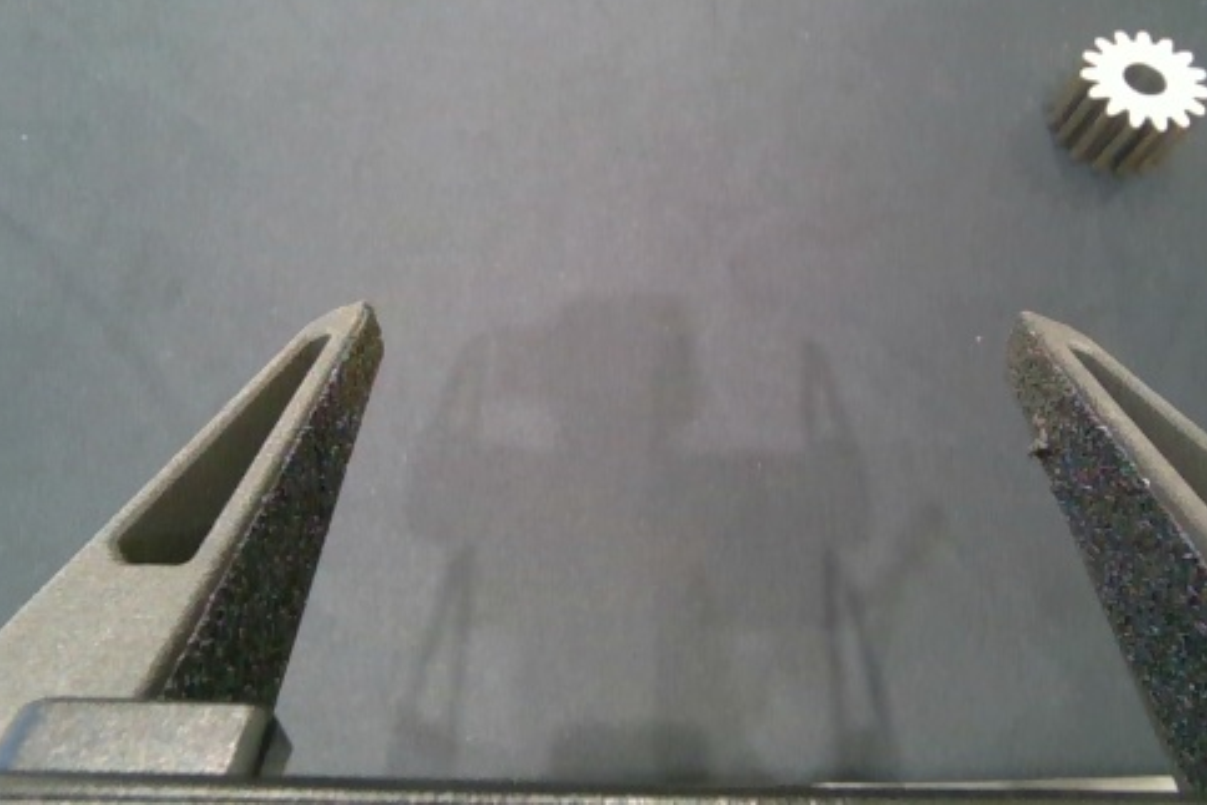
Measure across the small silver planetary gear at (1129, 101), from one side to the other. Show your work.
Actual span ≈ 4.1 cm
Opposite edges: (1085, 61), (1175, 144)
Span in the image = √((1175 − 1085)² + (144 − 61)²) = 122 px
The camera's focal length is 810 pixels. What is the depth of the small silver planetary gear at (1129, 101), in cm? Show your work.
Depth = focal length × actual span ÷ span in the image = 810 × 4.1 ÷ 122 = 27.2 cm
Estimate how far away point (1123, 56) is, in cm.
27.2
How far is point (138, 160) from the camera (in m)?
0.278
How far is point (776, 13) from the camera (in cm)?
30.6
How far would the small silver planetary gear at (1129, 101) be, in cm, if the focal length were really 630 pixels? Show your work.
Depth = focal length × actual span ÷ span in the image = 630 × 4.1 ÷ 122 = 21.2 cm
